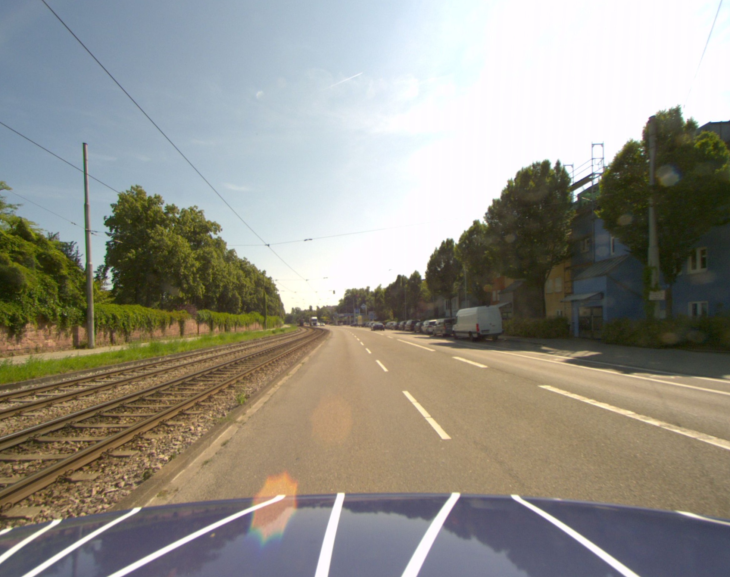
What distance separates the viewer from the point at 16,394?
773cm

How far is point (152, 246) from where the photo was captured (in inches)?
1310

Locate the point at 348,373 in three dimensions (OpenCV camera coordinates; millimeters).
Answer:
(-569, 2672, 10349)

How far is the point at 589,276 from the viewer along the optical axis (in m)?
22.9

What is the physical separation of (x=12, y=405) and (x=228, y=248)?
5590 cm

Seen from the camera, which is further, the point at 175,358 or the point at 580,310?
the point at 580,310

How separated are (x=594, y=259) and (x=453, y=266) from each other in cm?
2153

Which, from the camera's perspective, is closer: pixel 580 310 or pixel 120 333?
pixel 120 333

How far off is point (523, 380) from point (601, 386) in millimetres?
1593

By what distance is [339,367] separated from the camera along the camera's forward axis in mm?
12189

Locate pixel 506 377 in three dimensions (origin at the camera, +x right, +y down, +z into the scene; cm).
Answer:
(376, 242, 920)

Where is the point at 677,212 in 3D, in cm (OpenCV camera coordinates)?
(1311, -310, 1580)

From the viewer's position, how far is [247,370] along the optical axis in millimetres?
11913

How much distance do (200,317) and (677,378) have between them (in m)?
36.7

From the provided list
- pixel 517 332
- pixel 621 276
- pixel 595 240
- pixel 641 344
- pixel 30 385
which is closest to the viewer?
pixel 30 385

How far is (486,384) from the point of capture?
8294mm

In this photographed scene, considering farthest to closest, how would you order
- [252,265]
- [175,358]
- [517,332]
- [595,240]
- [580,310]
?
[252,265] > [517,332] > [595,240] > [580,310] > [175,358]

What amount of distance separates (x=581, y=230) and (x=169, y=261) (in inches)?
1410

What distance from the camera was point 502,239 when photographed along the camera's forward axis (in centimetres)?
2733

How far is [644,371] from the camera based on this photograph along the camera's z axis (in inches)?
446

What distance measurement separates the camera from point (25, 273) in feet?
49.3

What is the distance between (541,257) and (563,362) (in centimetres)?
1372

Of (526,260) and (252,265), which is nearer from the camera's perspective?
(526,260)
